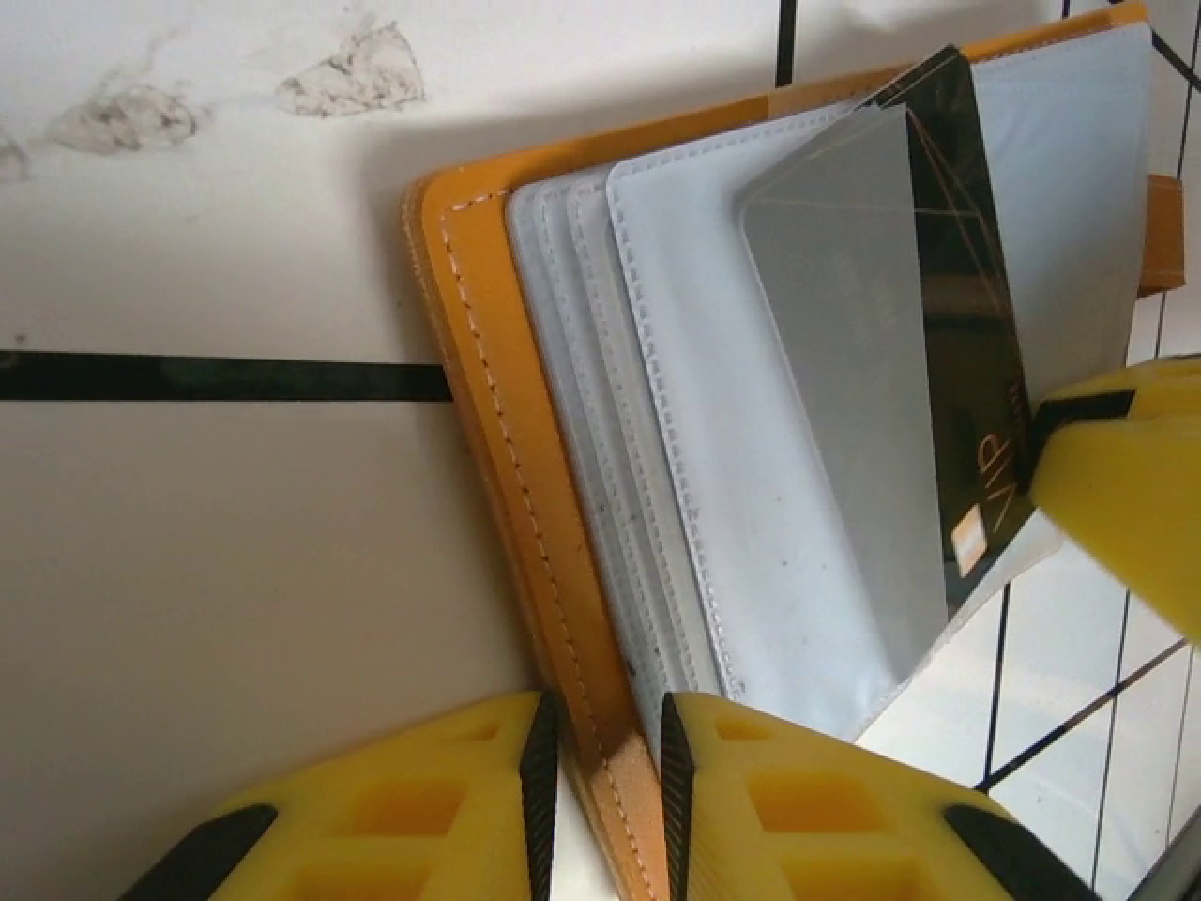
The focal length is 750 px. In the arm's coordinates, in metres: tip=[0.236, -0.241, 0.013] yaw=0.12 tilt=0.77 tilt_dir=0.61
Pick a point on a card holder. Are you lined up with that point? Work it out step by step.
Card holder: at (479, 430)
Spot straight below the gripper: (606, 724)
Gap right in the picture ≈ -0.017 m
Gap up in the picture ≈ 0.038 m
Picture right, in the arm's axes = (cos(yaw), sin(yaw)) = (cos(0.12), sin(0.12)) = (0.993, 0.120)
Picture up, in the arm's axes = (-sin(yaw), cos(yaw)) = (-0.120, 0.993)
Move = gap right * picture right + gap up * picture up = -0.017 * (0.993, 0.120) + 0.038 * (-0.120, 0.993) = (-0.021, 0.036) m
Goal = tip + move = (0.236, -0.241) + (-0.021, 0.036) = (0.215, -0.205) m
Distance to move = sqrt((-0.021)^2 + 0.036^2) = 0.042 m
Lined up (within 0.02 m)? 0.042 >= 0.02, so no
